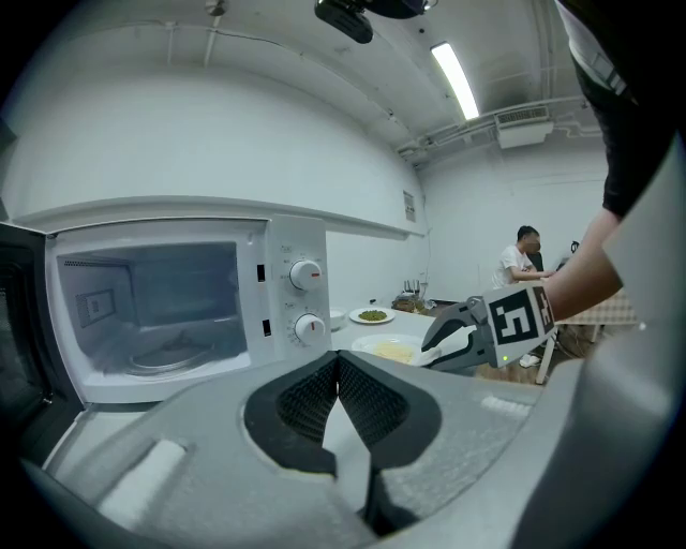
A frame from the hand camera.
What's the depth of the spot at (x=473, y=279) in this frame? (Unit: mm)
Its depth is about 2542 mm.
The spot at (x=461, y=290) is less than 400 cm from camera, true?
Yes.
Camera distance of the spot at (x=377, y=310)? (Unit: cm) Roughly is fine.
Looks like 58 cm.
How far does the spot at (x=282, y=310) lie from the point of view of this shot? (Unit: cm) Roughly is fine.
I'd estimate 20 cm.
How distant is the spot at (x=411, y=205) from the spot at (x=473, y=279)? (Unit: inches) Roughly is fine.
approx 72 in
